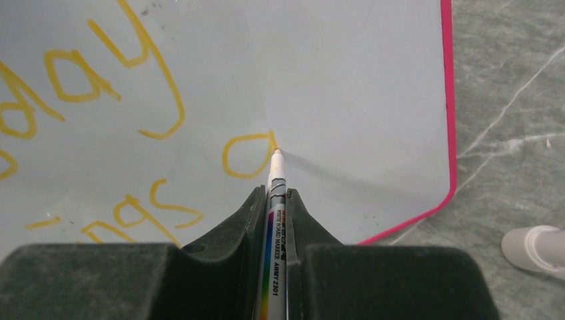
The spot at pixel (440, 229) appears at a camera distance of 27.4 centimeters.
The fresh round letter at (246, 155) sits 16.6 centimeters from the camera.
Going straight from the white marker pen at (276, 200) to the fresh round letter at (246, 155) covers 4.3 centimeters.
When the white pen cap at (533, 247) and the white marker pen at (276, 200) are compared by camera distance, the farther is the white pen cap.
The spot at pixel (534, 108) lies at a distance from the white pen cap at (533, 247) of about 15.8 centimeters.
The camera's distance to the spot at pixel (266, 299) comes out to 8.9 centimeters.
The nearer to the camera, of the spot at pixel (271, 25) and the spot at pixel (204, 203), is the spot at pixel (271, 25).
